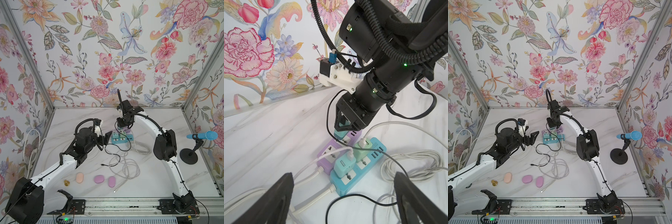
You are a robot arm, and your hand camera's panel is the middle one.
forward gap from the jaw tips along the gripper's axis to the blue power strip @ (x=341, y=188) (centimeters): 9.7
